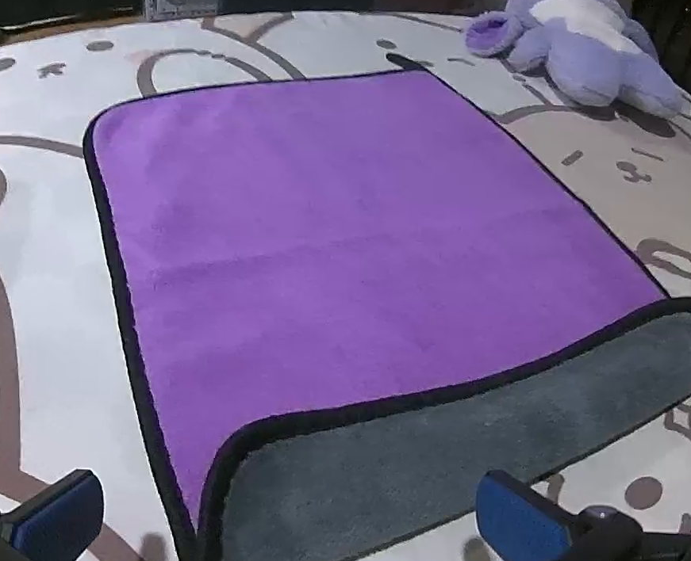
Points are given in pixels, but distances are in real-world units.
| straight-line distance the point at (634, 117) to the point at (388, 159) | 323 millimetres |
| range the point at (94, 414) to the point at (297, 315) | 96 millimetres |
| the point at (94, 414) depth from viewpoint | 210 millimetres |
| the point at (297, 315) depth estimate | 257 millimetres |
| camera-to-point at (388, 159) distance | 367 millimetres |
